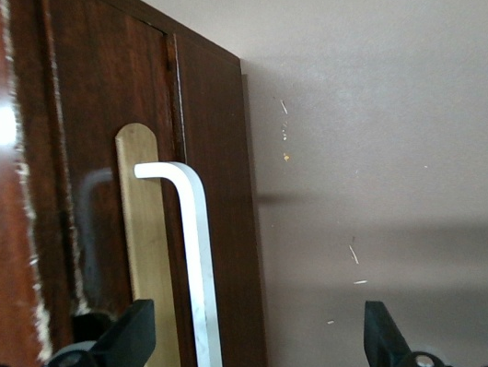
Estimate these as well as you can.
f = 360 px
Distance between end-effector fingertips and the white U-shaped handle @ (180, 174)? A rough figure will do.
About 7 cm
